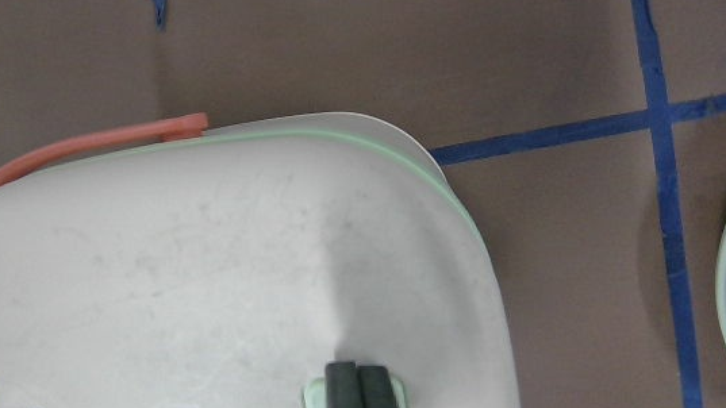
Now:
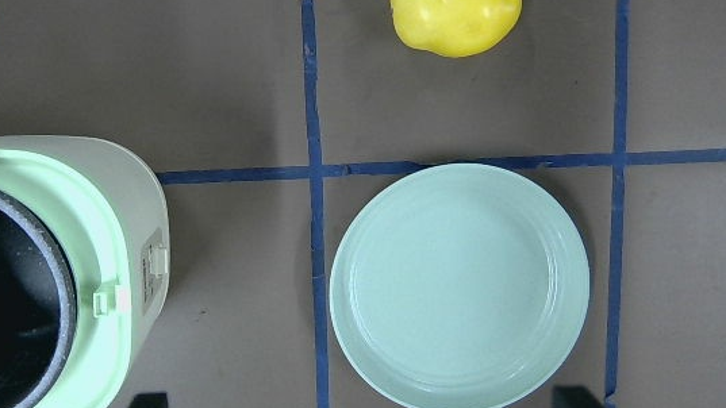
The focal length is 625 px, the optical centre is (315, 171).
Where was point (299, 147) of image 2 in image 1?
[629, 85]
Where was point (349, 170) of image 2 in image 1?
[715, 107]
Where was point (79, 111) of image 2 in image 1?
[300, 82]
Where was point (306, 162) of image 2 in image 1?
[642, 105]
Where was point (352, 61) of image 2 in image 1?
out of view
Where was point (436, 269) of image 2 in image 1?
out of view
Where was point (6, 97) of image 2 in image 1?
[202, 80]
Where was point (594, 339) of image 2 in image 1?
out of view
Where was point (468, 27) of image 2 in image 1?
out of view
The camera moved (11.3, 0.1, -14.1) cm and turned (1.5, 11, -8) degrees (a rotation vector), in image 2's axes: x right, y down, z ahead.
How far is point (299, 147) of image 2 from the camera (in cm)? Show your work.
Same point in image 1: (629, 85)
Lens distortion: small
Corrected for the turn = (629, 85) rotated by (-1.5, -11, 8) degrees = (497, 140)
Disparity in x = 497 - 299 = 198 px
Pixels from centre = 497 - 315 = 182 px
Depth = (focal length * move right - pixels from centre * move ahead) / disparity = (625 * 11.3 - 182 * (-14.1)) / 198 = (7062.5 - (-2566.2)) / 198 = 9628.7 / 198 = 48.6 cm
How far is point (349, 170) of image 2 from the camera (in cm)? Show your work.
Same point in image 1: (715, 107)
Lens distortion: small
Corrected for the turn = (715, 107) rotated by (-1.5, -11, 8) degrees = (566, 172)
Disparity in x = 566 - 349 = 217 px
Pixels from centre = 566 - 315 = 251 px
Depth = (focal length * move right - pixels from centre * move ahead) / disparity = (625 * 11.3 - 251 * (-14.1)) / 217 = (7062.5 - (-3539.1)) / 217 = 10601.6 / 217 = 48.9 cm
